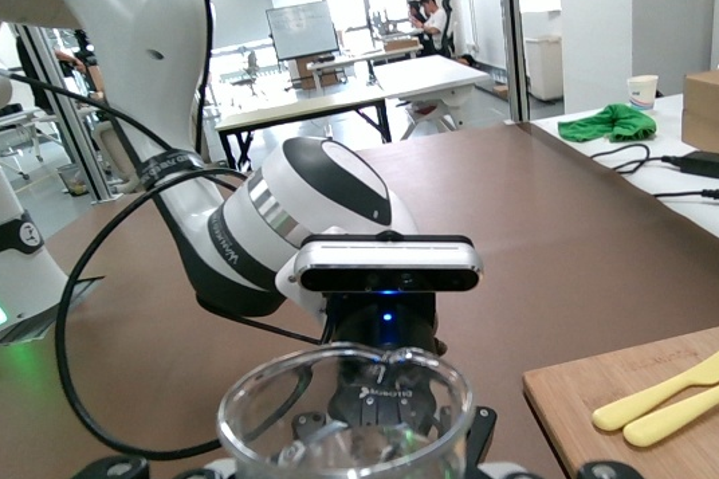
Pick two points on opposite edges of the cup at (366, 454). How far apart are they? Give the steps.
True size ≈ 5.1 cm
Opposite edges: (230, 454), (464, 454)
Apparent size = 464 - 230 = 234 px
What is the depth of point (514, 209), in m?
0.86
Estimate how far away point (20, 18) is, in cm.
45.7
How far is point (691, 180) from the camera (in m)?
0.86
